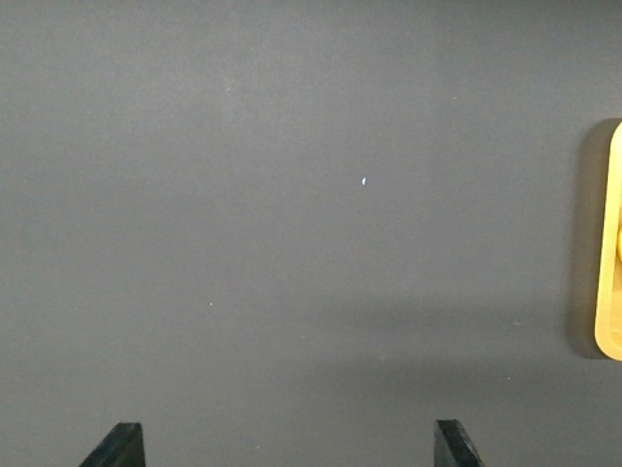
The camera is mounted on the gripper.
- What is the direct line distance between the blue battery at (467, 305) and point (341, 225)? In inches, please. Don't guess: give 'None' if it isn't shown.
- None
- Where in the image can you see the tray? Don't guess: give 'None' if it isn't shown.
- (607, 323)
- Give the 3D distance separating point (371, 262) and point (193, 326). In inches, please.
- Approx. 8.5 inches.
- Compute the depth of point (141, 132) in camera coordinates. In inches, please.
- Approx. 21.5 inches.
